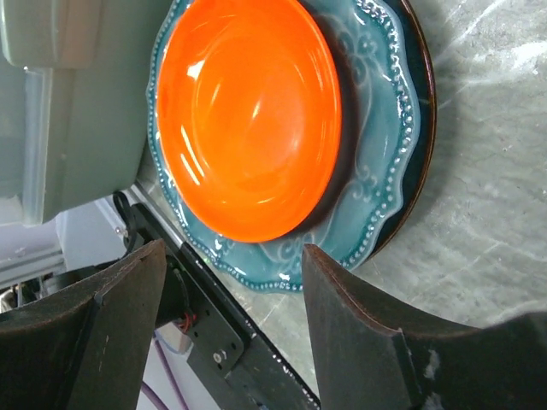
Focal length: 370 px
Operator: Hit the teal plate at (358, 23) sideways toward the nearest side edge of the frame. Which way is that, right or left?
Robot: right
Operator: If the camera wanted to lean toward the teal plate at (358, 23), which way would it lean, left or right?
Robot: right
